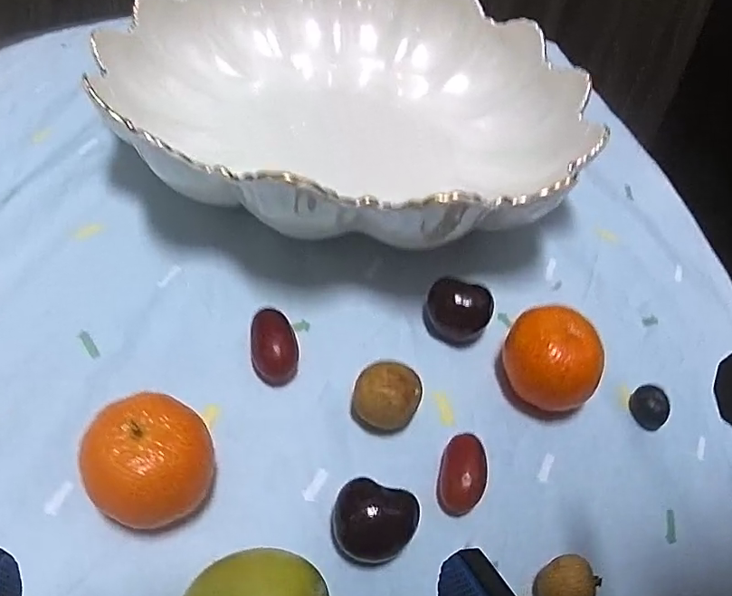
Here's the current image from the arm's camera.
Query: depth from camera for the blue cloth seen at (20, 292)
Answer in mm. Digits only.
Result: 227
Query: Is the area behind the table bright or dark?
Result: Dark
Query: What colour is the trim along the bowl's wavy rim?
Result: The trim along the rim is gold.
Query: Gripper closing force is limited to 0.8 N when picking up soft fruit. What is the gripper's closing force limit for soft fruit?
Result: 0.8 N
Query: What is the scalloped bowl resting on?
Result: The bowl is on a cloth-covered table.
